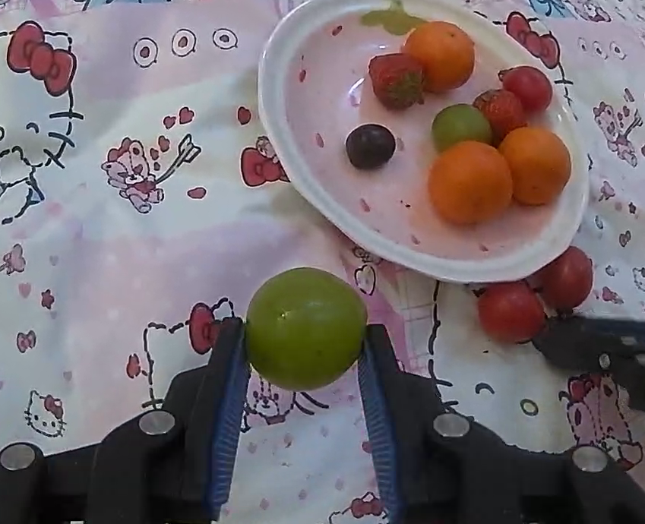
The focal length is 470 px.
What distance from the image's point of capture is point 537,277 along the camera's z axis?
23.0 cm

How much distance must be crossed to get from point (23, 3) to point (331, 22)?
7.29 inches

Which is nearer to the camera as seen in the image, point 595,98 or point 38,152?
point 38,152

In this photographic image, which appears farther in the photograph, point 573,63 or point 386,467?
point 573,63

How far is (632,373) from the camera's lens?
0.458 ft

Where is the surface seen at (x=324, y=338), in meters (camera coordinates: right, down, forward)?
(0.001, 0.018, 0.109)

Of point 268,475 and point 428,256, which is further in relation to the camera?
point 428,256

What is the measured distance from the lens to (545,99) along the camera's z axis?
0.833ft

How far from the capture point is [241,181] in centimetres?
21.4

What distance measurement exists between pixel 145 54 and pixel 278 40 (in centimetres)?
7.3

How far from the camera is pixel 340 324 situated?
0.112 metres

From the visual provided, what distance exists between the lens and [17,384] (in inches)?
5.99

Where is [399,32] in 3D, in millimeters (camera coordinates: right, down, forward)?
(51, -148, 275)

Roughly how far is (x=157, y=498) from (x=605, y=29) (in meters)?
0.441

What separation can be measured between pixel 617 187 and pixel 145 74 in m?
0.293

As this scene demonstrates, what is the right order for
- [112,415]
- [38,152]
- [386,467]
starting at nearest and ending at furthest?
[386,467] → [112,415] → [38,152]

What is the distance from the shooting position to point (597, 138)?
28.4 centimetres

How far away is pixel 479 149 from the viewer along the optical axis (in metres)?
0.217

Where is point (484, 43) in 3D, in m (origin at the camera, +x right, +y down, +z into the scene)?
(0.112, -0.146, 0.281)

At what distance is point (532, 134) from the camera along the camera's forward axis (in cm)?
22.7

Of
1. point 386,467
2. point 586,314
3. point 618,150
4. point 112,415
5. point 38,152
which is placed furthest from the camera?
point 618,150

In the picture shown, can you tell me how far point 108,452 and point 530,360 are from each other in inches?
7.85

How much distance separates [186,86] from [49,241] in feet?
0.356
